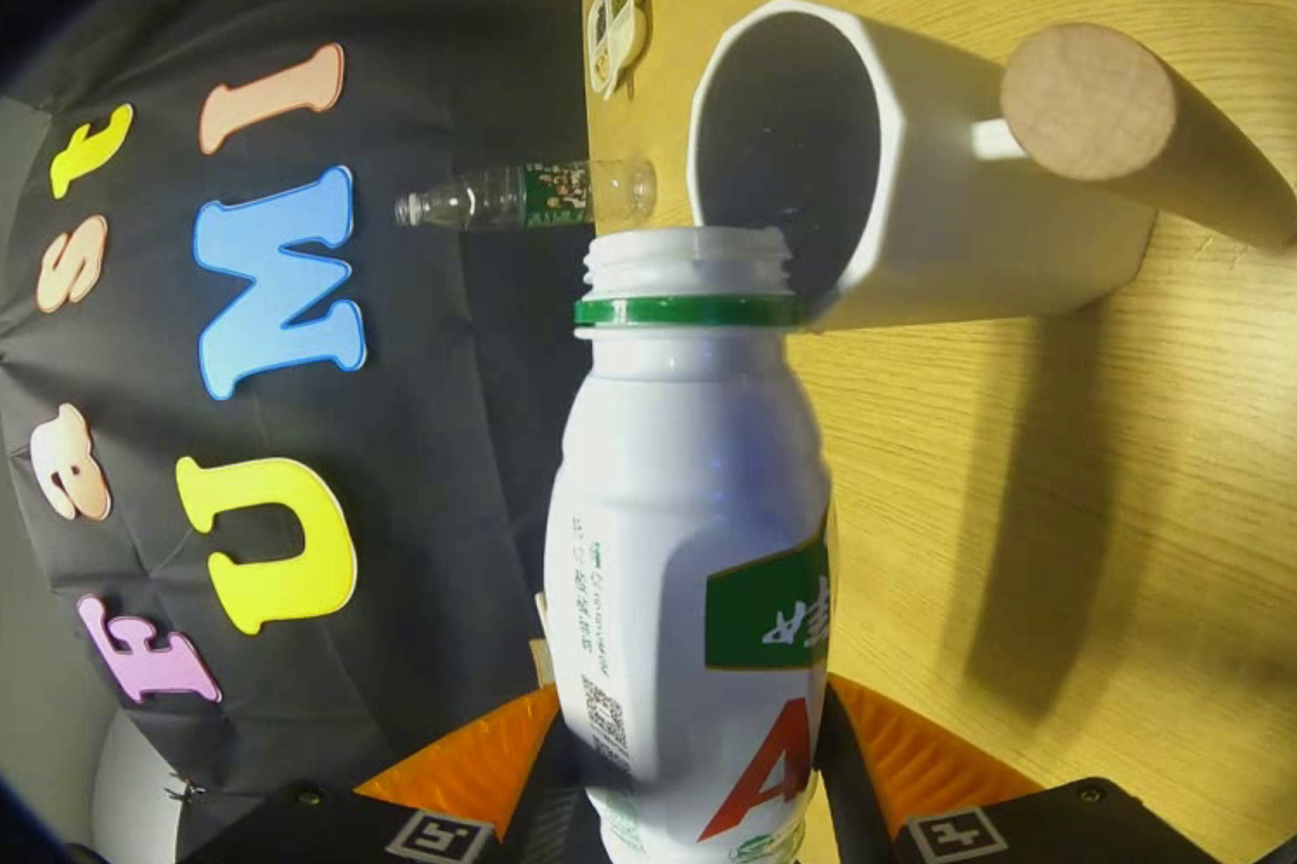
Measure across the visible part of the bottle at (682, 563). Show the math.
Actual size ≈ 4.9 cm
Opposite edges: (544, 563), (828, 563)
Size in pixels = 828 - 544 = 284 px
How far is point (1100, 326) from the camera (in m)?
0.128
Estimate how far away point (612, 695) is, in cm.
9.0
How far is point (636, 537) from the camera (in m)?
0.083
